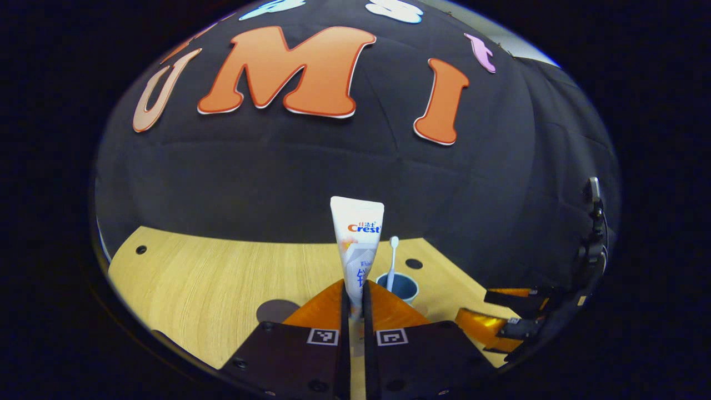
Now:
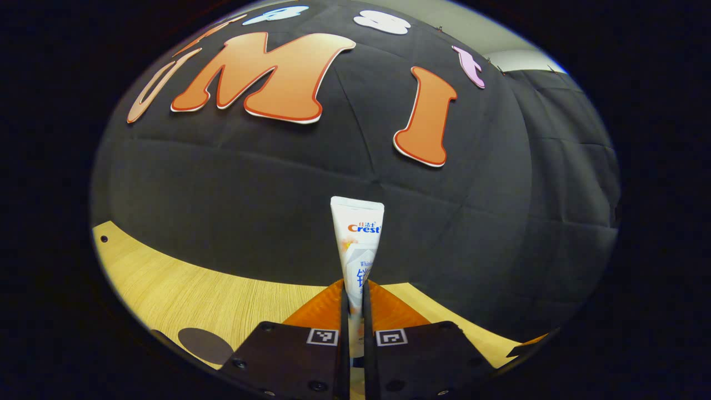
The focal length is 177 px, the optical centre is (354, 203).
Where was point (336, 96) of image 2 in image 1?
[363, 90]
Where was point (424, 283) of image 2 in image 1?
[435, 238]
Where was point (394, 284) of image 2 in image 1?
[410, 239]
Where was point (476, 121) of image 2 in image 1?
[485, 103]
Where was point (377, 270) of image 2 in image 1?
[399, 227]
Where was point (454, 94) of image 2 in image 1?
[467, 82]
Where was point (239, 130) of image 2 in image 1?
[283, 126]
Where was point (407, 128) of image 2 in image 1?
[425, 115]
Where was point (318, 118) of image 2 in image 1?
[352, 112]
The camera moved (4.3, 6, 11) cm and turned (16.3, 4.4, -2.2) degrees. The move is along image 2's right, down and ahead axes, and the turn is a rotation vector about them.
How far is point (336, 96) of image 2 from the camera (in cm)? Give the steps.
Same point in image 1: (363, 90)
Lens distortion: too large to triangulate
Estimated depth ≈ 30.9 cm
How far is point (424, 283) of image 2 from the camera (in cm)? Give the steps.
Same point in image 1: (435, 238)
Lens distortion: too large to triangulate
Estimated depth ≈ 55.1 cm
